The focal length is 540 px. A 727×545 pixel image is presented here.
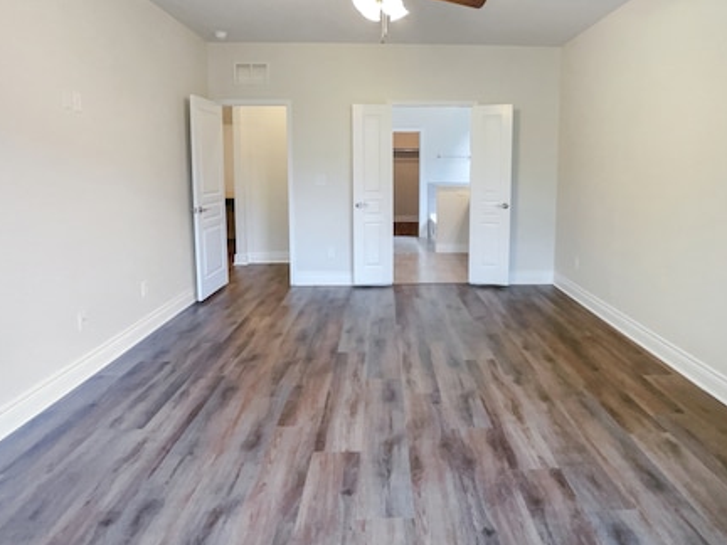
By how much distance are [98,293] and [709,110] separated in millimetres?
4024

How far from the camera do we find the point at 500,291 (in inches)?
229

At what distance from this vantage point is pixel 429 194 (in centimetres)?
1053

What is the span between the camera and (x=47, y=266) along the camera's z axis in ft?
10.2

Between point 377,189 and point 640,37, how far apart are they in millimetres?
2920

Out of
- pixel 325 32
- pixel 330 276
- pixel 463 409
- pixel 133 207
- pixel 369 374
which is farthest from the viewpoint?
pixel 330 276

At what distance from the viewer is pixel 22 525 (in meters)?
2.07

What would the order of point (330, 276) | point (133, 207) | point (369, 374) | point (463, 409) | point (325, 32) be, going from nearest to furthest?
point (463, 409) < point (369, 374) < point (133, 207) < point (325, 32) < point (330, 276)

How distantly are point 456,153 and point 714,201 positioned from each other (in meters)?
7.87

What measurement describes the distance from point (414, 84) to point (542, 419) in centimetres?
419

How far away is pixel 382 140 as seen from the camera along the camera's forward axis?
584 cm

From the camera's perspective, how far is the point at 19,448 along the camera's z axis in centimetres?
265

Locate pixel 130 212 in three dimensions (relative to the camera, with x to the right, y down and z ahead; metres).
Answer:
(-1.74, -0.45, 4.12)

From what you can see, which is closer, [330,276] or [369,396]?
[369,396]

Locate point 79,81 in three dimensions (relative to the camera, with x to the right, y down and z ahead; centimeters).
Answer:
(-175, -119, 342)

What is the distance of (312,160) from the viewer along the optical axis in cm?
604

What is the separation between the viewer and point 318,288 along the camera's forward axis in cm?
614

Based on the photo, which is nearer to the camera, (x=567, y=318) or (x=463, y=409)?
(x=463, y=409)

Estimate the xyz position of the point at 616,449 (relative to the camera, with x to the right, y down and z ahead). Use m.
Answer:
(1.20, 0.83, 2.48)

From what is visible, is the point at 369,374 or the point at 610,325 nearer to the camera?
the point at 369,374

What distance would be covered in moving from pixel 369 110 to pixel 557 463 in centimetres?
435

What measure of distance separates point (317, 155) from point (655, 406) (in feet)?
14.1

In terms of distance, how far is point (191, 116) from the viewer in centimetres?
510
